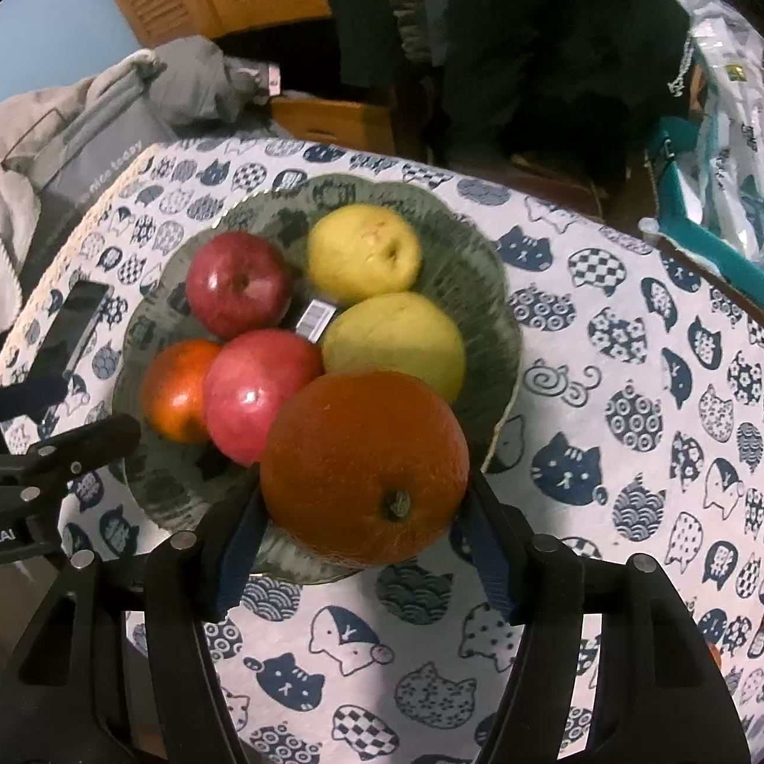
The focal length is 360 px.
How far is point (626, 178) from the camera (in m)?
0.388
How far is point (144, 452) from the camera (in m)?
0.200
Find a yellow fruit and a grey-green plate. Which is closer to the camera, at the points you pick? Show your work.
Yellow fruit: pixel (402, 332), depth ~ 15.1 cm
Grey-green plate: pixel (174, 481), depth ~ 21.0 cm
Comparison: 15.1 < 21.0
Closer to the camera: yellow fruit
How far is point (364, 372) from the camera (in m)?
0.103
